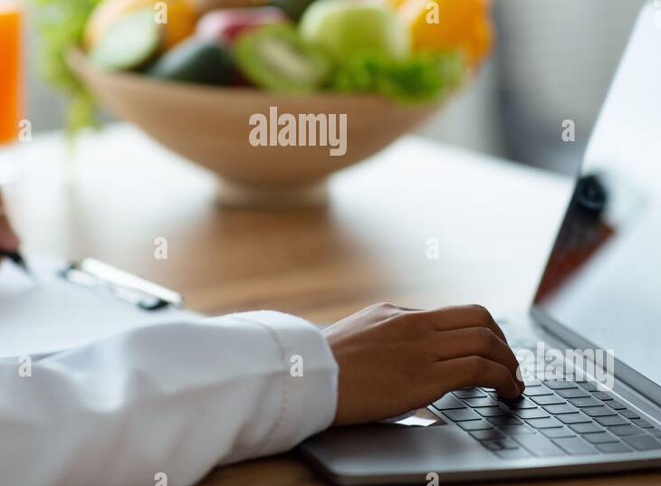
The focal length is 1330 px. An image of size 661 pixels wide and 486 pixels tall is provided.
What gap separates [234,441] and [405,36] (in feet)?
2.22

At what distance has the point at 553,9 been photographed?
3292mm

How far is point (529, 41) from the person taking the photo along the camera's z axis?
3269mm

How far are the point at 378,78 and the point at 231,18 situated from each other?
17cm

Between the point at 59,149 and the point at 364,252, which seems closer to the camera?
the point at 364,252

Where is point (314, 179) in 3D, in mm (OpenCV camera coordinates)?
(-17, -68, 1417)

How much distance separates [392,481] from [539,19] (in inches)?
105

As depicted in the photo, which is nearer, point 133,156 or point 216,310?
point 216,310

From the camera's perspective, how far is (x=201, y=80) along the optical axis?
134 centimetres

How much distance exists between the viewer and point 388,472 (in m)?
0.76

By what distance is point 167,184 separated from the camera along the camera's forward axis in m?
1.52

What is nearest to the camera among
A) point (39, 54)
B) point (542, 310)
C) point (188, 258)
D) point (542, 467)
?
point (542, 467)

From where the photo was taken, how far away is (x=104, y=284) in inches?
44.6

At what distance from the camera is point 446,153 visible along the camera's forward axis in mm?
1692

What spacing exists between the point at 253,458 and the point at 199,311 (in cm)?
31

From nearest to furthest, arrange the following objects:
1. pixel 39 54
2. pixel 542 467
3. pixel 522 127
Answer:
pixel 542 467 → pixel 39 54 → pixel 522 127

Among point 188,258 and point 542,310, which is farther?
point 188,258

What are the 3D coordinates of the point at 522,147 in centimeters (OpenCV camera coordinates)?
(41, -21, 286)

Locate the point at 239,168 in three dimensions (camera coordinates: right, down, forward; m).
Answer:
(-0.10, -0.08, 1.38)

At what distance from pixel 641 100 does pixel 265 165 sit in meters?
0.48

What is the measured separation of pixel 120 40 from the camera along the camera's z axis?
141 cm

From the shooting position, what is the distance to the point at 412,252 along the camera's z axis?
4.23 ft

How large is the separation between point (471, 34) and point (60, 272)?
524mm
